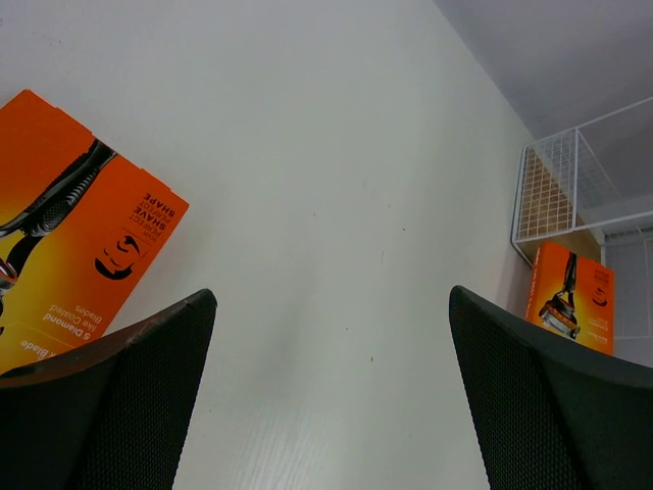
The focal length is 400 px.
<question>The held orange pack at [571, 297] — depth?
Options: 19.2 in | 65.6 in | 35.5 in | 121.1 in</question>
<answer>19.2 in</answer>
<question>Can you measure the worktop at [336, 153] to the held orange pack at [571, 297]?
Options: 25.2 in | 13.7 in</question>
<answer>13.7 in</answer>
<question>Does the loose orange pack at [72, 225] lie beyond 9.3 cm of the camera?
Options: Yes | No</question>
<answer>Yes</answer>
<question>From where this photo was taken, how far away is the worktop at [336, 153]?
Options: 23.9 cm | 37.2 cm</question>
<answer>37.2 cm</answer>
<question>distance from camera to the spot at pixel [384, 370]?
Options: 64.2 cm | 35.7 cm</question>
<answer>35.7 cm</answer>
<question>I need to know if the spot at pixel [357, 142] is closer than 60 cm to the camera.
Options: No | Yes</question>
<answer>Yes</answer>
